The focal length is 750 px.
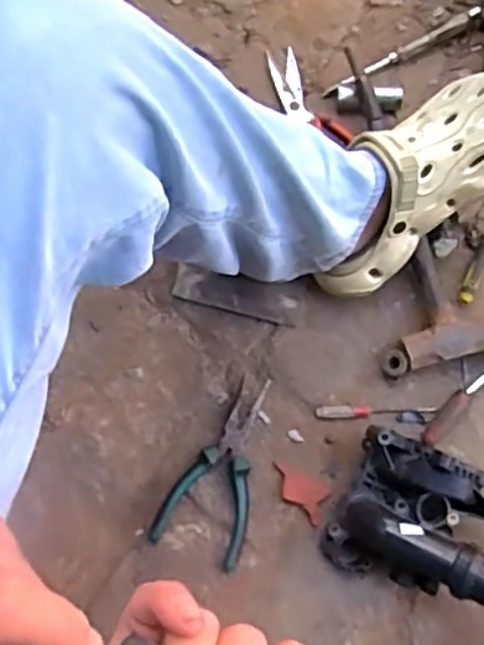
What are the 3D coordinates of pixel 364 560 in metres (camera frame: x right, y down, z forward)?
(0.115, 0.223, 0.707)

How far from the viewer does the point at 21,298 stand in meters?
0.385

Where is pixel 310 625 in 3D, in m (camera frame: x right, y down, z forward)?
(0.064, 0.281, 0.703)

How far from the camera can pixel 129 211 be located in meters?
0.407

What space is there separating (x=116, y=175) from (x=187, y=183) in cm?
7.3

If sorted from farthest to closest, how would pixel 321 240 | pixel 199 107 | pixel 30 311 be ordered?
pixel 321 240 → pixel 199 107 → pixel 30 311

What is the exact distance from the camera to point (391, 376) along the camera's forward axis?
750 millimetres

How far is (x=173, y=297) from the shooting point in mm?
793

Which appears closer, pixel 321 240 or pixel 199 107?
pixel 199 107

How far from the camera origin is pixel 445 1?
2.816ft

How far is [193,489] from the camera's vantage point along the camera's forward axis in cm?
74.2

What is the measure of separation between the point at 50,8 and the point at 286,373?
0.485 meters

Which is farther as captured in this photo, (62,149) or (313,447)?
(313,447)

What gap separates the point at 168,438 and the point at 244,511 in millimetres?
105

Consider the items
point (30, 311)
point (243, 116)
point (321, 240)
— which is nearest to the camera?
point (30, 311)

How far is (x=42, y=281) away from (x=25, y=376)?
6.3 centimetres

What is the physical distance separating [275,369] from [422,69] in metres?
0.387

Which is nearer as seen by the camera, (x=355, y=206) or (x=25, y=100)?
(x=25, y=100)

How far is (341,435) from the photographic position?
0.756 metres

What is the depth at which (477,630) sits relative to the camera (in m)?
0.706

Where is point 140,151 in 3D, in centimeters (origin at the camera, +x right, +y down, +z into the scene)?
(-5.6, -9.4, 40.8)

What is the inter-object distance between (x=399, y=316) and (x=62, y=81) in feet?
1.669

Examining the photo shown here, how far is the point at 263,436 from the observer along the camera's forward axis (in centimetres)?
75.7
